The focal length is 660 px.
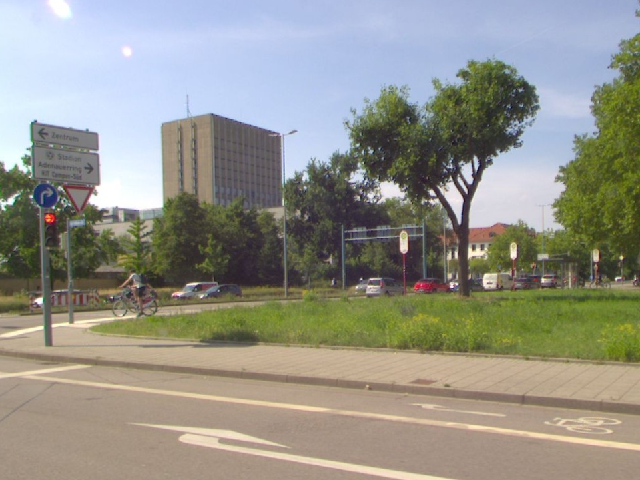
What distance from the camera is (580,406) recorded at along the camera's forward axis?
797cm

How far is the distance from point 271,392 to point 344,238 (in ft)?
227

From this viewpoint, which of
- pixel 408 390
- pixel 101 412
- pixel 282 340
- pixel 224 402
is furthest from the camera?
pixel 282 340

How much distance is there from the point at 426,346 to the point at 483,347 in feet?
3.65

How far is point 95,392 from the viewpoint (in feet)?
32.4

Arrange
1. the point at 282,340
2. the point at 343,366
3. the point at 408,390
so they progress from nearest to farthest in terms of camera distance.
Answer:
1. the point at 408,390
2. the point at 343,366
3. the point at 282,340

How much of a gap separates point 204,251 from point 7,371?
50073 mm

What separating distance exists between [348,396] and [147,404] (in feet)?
8.98

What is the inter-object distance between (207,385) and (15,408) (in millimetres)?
2849

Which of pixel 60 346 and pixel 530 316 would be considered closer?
pixel 60 346

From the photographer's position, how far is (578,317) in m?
18.6

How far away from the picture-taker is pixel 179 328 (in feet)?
58.9

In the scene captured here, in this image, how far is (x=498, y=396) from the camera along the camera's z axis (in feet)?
28.3

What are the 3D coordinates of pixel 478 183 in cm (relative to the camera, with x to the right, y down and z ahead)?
(721, -245, 2940)

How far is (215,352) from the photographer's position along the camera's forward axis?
1387cm

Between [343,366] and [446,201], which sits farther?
[446,201]

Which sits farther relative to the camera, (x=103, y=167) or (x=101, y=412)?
(x=103, y=167)

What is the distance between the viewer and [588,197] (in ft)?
162

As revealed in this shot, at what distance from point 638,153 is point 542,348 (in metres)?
28.6

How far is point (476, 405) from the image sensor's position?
8378 millimetres

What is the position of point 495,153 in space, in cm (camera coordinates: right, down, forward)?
(784, -369, 2902)

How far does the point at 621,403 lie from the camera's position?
773 cm

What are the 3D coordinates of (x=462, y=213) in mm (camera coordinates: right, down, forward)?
(6598, -1171, 30051)
